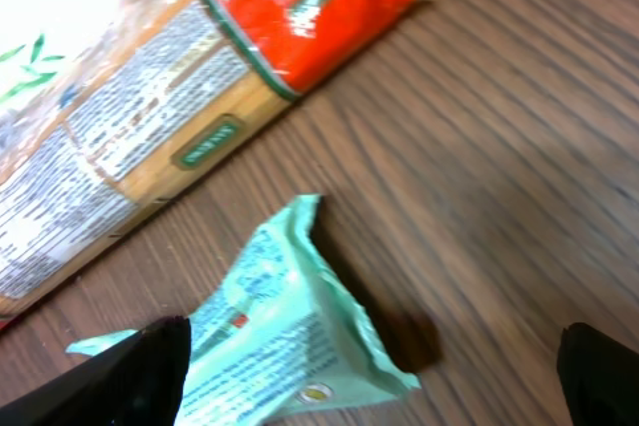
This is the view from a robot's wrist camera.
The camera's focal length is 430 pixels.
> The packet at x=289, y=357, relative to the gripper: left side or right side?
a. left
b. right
a.
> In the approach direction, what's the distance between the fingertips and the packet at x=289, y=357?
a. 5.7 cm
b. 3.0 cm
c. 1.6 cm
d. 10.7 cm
b.
